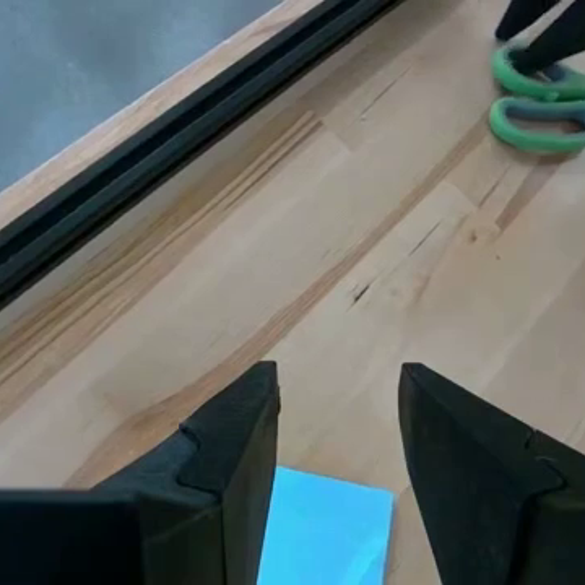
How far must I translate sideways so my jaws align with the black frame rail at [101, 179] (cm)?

left 10.3

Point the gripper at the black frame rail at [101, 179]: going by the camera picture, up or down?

up

